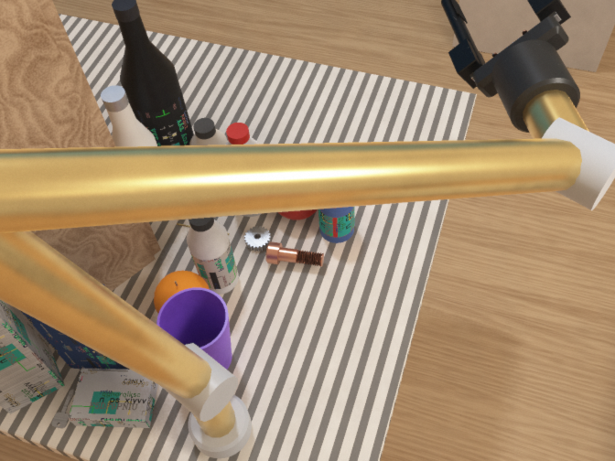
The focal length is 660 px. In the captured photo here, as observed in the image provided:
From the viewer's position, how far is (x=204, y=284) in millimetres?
882

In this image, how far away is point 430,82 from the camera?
6.570 ft

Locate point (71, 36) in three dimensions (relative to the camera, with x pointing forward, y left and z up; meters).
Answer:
(1.263, 0.444, 0.366)

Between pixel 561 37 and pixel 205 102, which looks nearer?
pixel 561 37

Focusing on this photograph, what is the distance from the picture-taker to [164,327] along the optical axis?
31.29 inches

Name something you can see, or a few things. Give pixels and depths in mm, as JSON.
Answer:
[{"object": "key", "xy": [62, 415], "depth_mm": 839}, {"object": "cup", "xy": [199, 322], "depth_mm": 855}, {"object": "bottle", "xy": [212, 254], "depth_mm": 847}, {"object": "bolt", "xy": [291, 255], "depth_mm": 931}]

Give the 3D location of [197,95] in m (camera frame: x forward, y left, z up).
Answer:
(1.155, 0.191, 0.234)

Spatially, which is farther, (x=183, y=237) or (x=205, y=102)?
(x=205, y=102)

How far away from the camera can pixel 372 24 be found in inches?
85.42

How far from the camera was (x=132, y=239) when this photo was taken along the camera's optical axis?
2.965ft

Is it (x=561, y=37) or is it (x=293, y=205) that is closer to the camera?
(x=293, y=205)

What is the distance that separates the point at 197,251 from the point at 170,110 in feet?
0.732

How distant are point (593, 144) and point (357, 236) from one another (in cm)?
48.5

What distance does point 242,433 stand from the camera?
0.783 meters

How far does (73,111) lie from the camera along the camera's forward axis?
708 millimetres

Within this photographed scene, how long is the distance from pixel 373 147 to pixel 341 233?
0.520 meters

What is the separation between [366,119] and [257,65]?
9.24 inches

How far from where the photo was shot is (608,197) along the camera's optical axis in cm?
172.8
